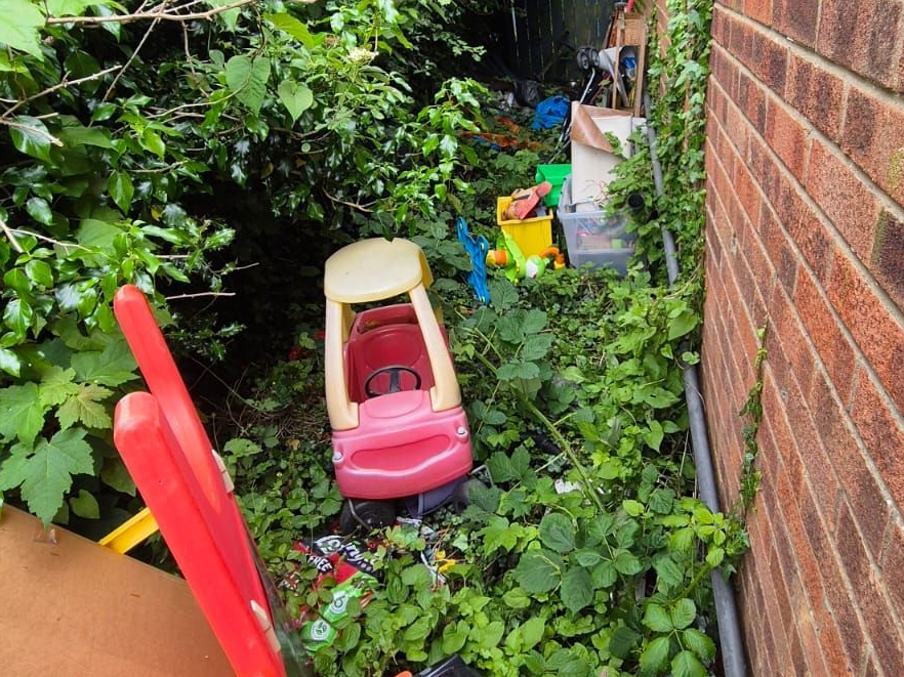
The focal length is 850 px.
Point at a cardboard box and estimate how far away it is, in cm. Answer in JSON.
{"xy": [599, 149], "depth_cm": 332.9}
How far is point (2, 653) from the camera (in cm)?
120.6
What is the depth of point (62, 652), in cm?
125.9
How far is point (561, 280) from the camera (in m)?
3.140
